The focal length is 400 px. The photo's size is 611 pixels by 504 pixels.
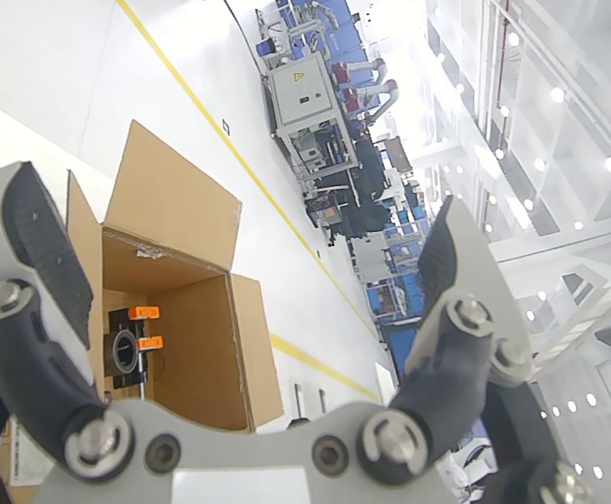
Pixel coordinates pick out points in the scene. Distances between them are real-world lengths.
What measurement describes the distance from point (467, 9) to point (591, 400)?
7149 millimetres

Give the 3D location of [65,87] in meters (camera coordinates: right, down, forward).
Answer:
(-0.965, -0.649, 1.412)

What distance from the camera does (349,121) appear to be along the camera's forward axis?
5.069 m

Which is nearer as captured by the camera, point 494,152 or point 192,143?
point 192,143

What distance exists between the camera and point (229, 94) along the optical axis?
3.522 m

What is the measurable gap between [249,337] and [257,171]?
10.698 feet

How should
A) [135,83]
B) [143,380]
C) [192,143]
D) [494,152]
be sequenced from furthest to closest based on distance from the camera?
1. [494,152]
2. [192,143]
3. [135,83]
4. [143,380]

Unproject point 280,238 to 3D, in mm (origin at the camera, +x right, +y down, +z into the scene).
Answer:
(-246, -139, 4001)

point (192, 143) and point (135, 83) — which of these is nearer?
point (135, 83)

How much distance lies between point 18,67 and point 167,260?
4.099ft

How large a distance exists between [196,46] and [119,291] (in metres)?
3.044

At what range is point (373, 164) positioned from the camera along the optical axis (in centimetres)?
545.5

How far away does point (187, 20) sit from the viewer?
9.730ft

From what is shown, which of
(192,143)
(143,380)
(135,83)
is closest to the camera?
(143,380)

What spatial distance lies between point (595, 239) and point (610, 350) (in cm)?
280.9

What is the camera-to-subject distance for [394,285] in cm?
734.3

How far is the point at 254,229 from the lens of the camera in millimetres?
3272

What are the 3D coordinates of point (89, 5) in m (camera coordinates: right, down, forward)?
(-1.057, -1.198, 1.662)

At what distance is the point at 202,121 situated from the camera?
9.118 feet

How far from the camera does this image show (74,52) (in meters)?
1.508

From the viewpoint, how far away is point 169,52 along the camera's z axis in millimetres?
2470

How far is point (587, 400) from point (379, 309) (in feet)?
13.416
